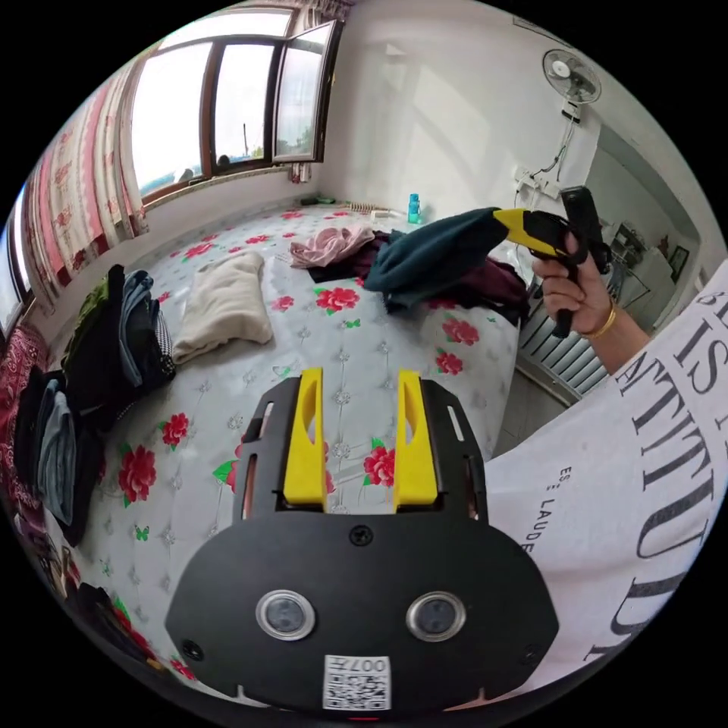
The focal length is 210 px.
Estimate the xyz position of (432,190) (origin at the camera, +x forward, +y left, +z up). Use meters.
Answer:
(1.158, -0.477, 1.269)

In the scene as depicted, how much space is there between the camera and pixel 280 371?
45.6cm

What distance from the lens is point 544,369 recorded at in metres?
1.41

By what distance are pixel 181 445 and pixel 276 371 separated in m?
0.27

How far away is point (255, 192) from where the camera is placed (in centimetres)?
115.6

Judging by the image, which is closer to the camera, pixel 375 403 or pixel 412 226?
pixel 375 403

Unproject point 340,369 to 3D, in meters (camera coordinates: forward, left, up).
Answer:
(0.479, 0.056, -0.002)

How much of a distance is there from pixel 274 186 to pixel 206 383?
1.73 metres

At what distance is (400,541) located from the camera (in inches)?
1.74

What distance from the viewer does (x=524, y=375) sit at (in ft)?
5.30

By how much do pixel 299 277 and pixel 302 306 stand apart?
177 mm

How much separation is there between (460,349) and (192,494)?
28.13 inches

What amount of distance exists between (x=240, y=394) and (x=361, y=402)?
0.26 m

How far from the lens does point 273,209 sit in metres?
1.36

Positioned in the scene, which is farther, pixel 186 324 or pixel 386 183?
pixel 386 183

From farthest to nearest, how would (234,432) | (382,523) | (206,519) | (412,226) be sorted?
1. (412,226)
2. (234,432)
3. (206,519)
4. (382,523)

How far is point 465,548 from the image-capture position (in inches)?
1.62

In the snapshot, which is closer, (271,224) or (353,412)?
(353,412)

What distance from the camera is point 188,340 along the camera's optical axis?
416 mm

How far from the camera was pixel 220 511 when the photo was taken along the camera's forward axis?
0.27 m

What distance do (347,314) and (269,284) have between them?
321 mm

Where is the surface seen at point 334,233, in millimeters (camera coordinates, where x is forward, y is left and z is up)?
(788, 134, 572)

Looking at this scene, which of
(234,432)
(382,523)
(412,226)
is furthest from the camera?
(412,226)
